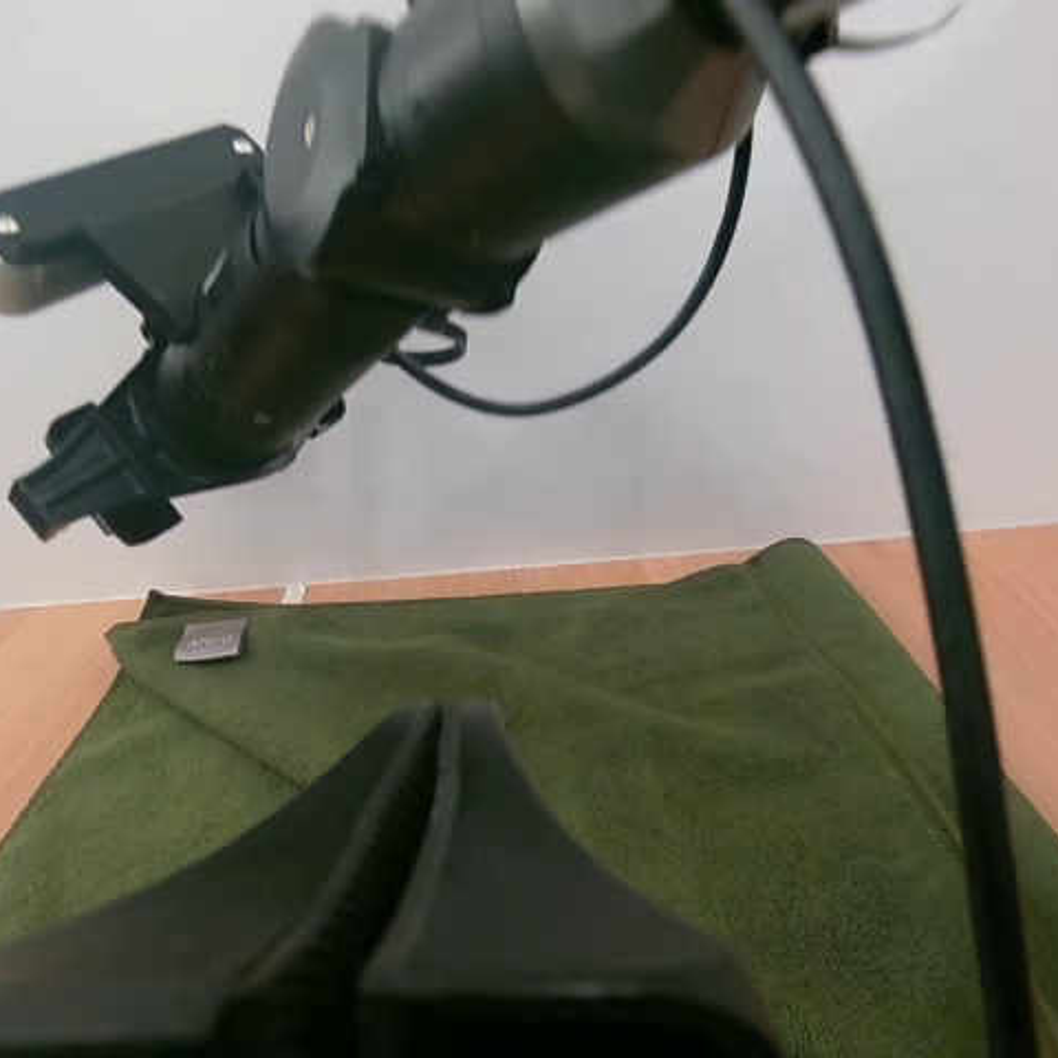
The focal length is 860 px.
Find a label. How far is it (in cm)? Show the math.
Location: (210, 640)
Endpoints: (177, 645), (243, 637)
Apparent span = sqrt((243 - 177)**2 + (645 - 637)**2) = 66 px
Physical span ~ 3.3 cm
Distance = focal length * physical span / apparent span = 860 * 3.3 / 66 = 43.0 cm
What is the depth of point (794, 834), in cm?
30.2
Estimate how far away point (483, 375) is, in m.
0.45
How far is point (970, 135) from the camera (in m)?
0.40
